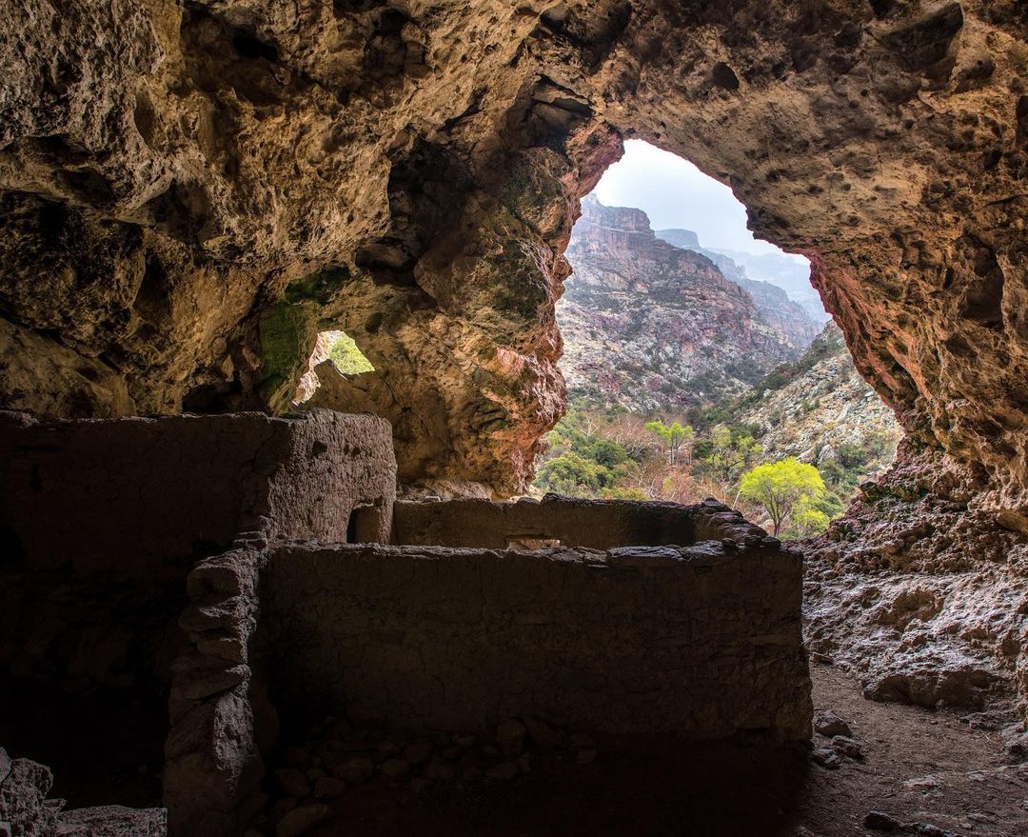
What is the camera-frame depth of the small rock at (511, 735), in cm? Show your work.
Opposite edges: (513, 719), (513, 755)
Physical size across the line of sight ≈ 21.3 cm
Apparent size = 755 − 719 = 36 px
Focal length ≈ 590 px
Depth = focal length × physical size / apparent size = 590 × 21.3 / 36 = 349.1 cm
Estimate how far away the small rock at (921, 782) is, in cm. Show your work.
Opposite edges: (905, 788), (938, 781)
Physical size across the line of sight ≈ 22.1 cm
Apparent size = √((938 − 905)² + (788 − 781)²) = 34 px
Depth = focal length × physical size / apparent size = 590 × 22.1 / 34 = 383.5 cm
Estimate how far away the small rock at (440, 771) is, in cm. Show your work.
Opposite edges: (425, 769), (455, 774)
Physical size across the line of sight ≈ 16.4 cm
Apparent size = √((455 − 425)² + (774 − 769)²) = 30 px
Depth = focal length × physical size / apparent size = 590 × 16.4 / 30 = 322.5 cm
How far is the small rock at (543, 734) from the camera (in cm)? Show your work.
Opposite edges: (523, 720), (563, 739)
Physical size across the line of sight ≈ 25.7 cm
Apparent size = √((563 − 523)² + (739 − 720)²) = 44 px
Depth = focal length × physical size / apparent size = 590 × 25.7 / 44 = 344.6 cm
